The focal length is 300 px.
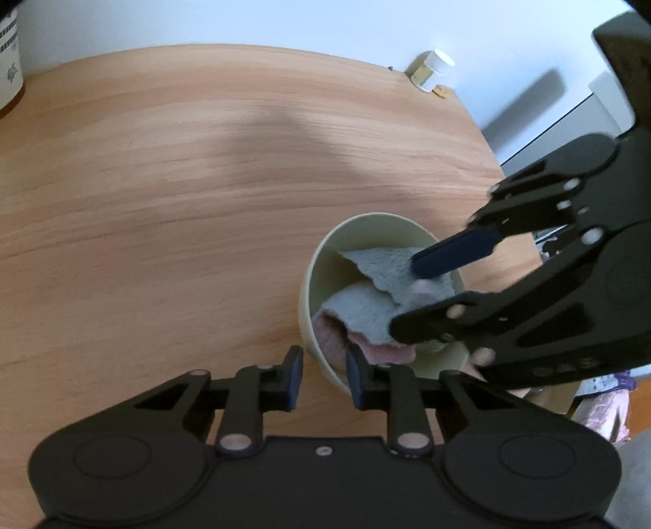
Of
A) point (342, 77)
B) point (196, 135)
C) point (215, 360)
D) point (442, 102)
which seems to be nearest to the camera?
point (215, 360)

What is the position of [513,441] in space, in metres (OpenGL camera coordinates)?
(0.040, -0.035, -0.050)

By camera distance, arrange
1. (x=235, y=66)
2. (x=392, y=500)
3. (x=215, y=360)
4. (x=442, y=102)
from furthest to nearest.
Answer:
(x=442, y=102) > (x=235, y=66) > (x=215, y=360) > (x=392, y=500)

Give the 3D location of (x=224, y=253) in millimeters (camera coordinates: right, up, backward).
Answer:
(-73, 18, -210)

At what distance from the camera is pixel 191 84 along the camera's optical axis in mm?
256

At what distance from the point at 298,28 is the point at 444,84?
1.077ft

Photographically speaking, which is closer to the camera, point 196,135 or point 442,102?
point 196,135

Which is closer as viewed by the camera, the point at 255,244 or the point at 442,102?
the point at 255,244

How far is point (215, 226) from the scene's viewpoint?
214 mm

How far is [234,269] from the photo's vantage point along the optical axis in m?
0.209

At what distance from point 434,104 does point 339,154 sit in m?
0.299

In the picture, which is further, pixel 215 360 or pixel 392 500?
pixel 215 360

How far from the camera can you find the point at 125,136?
0.204 m

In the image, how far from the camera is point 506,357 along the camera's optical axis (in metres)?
0.081

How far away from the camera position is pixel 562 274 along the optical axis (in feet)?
0.246

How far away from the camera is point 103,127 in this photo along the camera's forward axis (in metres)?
0.196

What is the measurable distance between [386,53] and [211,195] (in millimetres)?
401

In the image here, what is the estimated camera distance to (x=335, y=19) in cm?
31.2

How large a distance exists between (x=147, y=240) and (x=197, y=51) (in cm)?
27.5

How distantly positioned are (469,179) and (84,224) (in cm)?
47.5

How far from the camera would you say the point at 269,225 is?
23.5 cm

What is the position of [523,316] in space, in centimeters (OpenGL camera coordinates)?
(6.6, -1.2, -8.7)

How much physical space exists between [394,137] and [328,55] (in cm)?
18.4
